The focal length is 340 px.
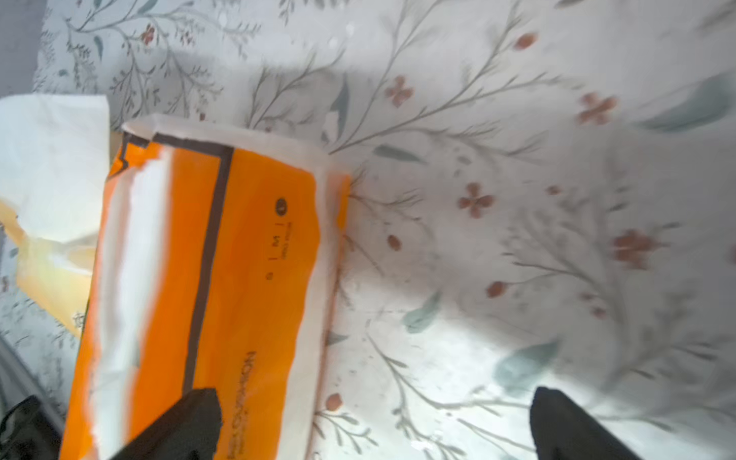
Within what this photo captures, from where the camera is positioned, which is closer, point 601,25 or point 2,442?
point 601,25

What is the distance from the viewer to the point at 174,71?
0.823 feet

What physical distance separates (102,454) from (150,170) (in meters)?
0.10

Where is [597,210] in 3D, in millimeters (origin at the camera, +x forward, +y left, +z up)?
(127, -87, 7)

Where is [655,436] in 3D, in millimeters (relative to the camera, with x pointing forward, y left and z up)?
(119, -100, -67)

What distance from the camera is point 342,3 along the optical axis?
0.599 ft

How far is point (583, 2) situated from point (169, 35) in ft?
0.89

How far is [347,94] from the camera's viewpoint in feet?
0.59

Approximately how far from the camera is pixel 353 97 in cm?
17.8

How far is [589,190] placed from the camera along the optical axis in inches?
5.06

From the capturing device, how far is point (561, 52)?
13.3 cm

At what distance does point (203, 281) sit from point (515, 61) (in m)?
0.15

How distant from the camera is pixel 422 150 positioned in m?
0.16

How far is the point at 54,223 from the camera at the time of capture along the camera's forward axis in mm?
191

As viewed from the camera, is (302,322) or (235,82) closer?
(302,322)

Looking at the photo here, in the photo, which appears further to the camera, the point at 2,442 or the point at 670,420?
the point at 2,442

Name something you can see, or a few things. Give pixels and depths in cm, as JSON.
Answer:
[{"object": "orange box", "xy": [219, 262], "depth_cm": 11.7}]

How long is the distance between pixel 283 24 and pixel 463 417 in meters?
0.22
